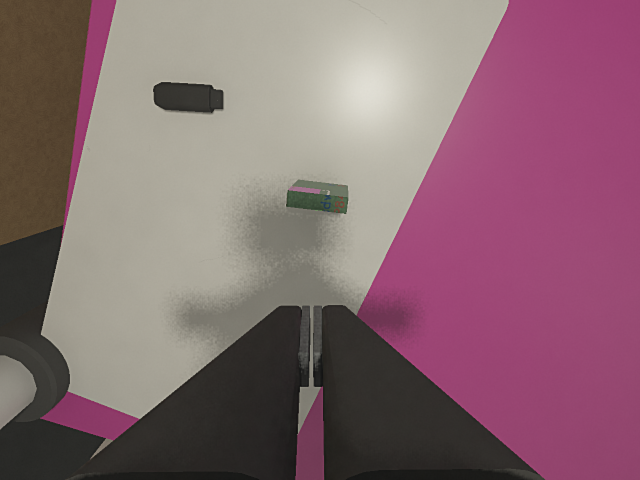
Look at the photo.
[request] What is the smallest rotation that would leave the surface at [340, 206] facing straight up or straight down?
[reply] 1°
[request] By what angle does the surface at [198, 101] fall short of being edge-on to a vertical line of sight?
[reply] 87°
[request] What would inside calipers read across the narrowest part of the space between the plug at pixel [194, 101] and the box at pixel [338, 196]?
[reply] 8 cm
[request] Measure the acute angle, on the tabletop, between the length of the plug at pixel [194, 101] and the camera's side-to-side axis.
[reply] 4°
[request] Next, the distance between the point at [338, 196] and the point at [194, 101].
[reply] 13 cm
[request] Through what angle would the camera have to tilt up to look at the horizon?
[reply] 74°
